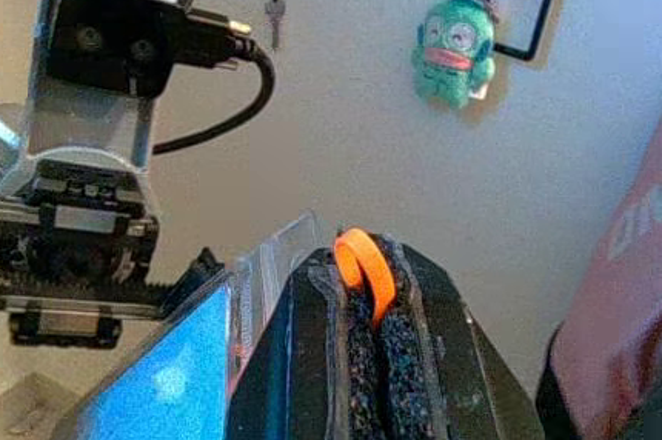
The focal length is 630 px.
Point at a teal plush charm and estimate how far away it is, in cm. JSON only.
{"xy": [454, 53], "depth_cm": 54.6}
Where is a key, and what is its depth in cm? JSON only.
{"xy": [276, 6], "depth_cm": 65.0}
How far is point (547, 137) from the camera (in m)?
0.540
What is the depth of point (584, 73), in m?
0.513
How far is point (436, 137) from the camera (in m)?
0.593
